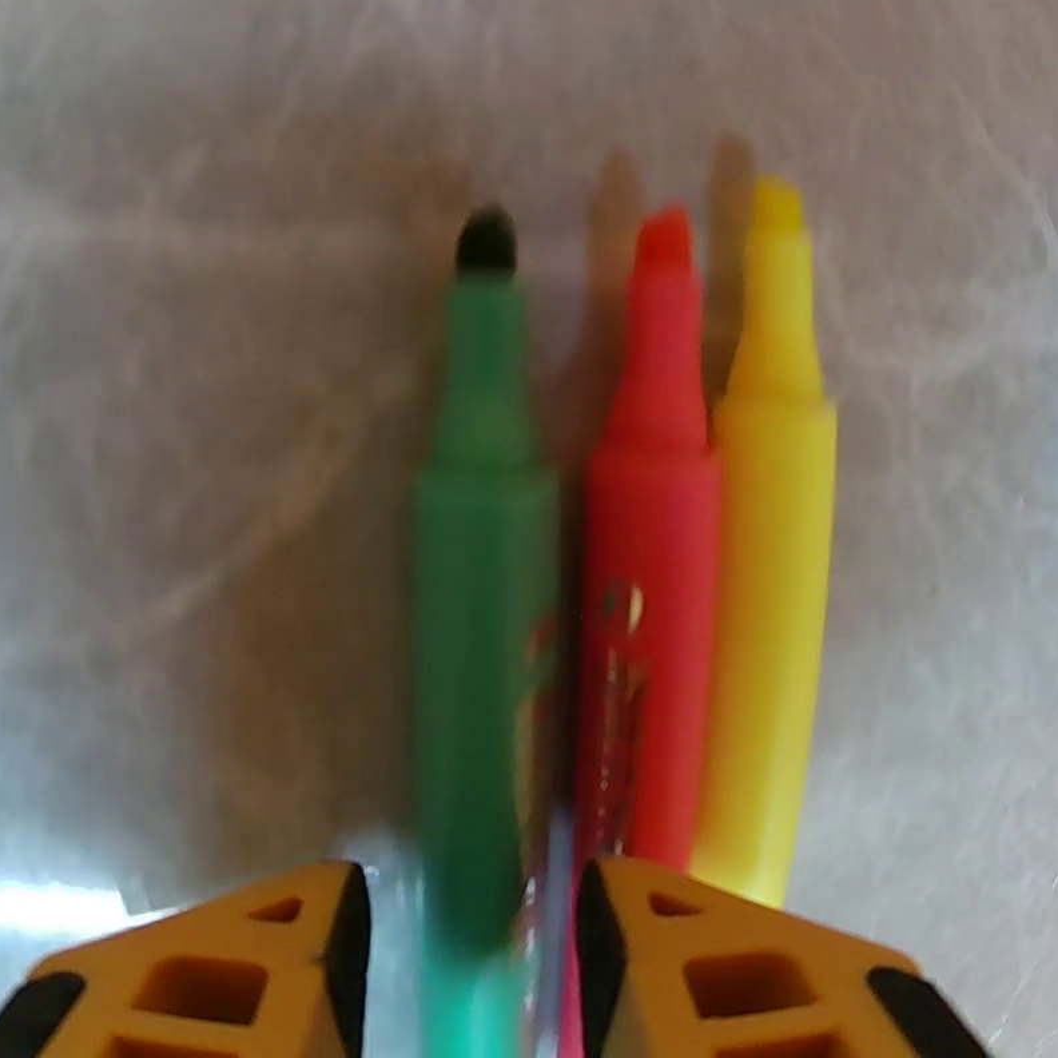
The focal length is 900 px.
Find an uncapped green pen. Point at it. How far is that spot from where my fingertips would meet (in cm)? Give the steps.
Where the fingertips would meet: at (473, 870), depth ≈ 9.0 cm
Uncapped green pen: at (480, 548), depth ≈ 8.7 cm
Ahead = object depth − fingertip depth = 8.7 − 9.0 = -0.3 cm
Right of the fingertips ≈ 0.0 cm
Down from the fingertips ≈ -3.7 cm
Distance = √(ahead² + right² + down²) = √((-0.3)² + 0.0² + (-3.7)²) = 3.7 cm
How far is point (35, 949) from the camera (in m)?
0.090
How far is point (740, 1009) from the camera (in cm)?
7.0
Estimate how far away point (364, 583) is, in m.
0.096
